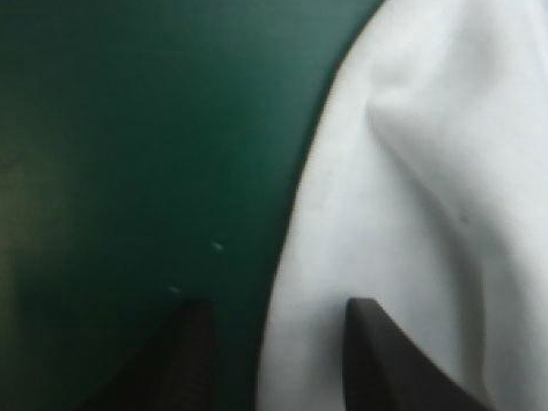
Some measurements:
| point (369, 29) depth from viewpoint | 4.7 inches |
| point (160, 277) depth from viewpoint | 5.1 inches |
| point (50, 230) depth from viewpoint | 4.9 inches |
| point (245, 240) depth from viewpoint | 5.1 inches |
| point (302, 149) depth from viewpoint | 5.0 inches |
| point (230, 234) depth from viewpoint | 5.1 inches |
